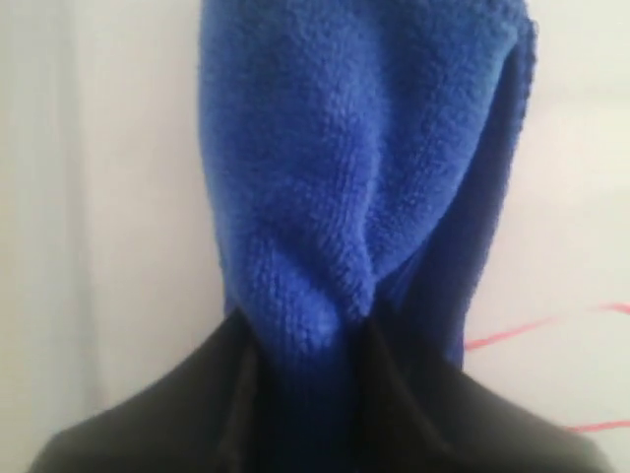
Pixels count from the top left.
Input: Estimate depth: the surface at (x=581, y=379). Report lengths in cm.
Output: Approximately 14.2 centimetres.
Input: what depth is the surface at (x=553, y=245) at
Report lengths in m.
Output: Approximately 0.138 metres.
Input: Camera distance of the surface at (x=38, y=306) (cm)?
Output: Approximately 13.1 centimetres.
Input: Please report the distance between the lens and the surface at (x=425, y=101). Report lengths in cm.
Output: Approximately 10.0 centimetres.
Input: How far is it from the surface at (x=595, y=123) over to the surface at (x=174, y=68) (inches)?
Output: Approximately 4.5 inches.
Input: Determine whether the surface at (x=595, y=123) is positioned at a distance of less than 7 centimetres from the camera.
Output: Nope.
